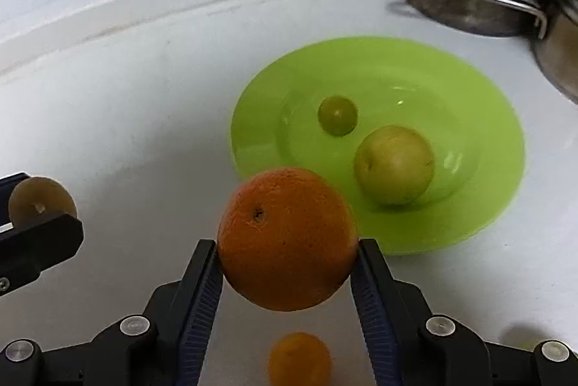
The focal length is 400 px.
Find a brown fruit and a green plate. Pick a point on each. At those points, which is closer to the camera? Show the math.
Brown fruit: pixel (286, 238), depth ≈ 9.9 cm
Green plate: pixel (401, 83), depth ≈ 33.7 cm
Comparison: 9.9 < 33.7
Closer: brown fruit
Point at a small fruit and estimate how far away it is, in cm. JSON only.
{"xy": [300, 359], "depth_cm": 16.9}
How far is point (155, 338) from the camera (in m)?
0.073
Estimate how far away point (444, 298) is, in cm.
20.8
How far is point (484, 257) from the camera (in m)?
0.223
